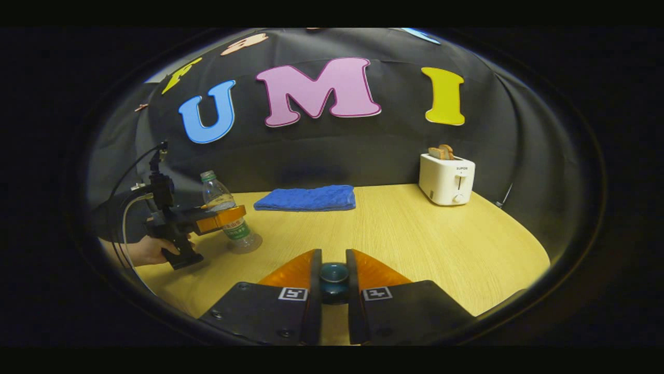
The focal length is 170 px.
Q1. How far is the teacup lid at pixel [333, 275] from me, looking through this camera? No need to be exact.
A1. Approximately 11 cm.

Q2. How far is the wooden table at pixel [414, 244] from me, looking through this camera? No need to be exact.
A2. Approximately 33 cm.

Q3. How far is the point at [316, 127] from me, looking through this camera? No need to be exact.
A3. Approximately 55 cm.

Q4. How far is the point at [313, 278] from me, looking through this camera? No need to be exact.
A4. Approximately 9 cm.

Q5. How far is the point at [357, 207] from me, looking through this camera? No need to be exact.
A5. Approximately 53 cm.

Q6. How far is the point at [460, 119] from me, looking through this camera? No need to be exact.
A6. Approximately 46 cm.

